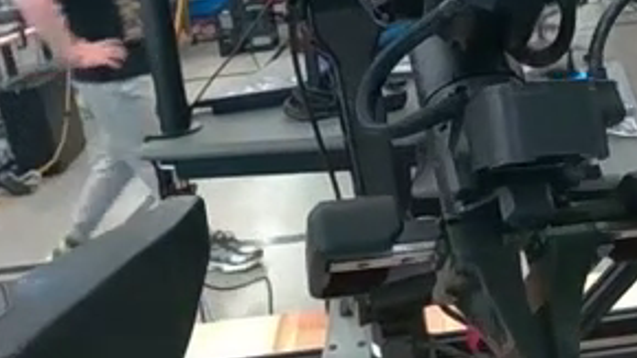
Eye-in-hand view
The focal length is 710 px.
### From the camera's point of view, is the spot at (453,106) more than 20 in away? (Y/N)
N

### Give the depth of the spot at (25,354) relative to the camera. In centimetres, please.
6.7

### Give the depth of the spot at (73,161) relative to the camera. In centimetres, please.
453.4

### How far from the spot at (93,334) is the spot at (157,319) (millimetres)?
15

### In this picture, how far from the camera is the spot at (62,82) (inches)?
180.3

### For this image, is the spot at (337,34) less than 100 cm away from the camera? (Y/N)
Y

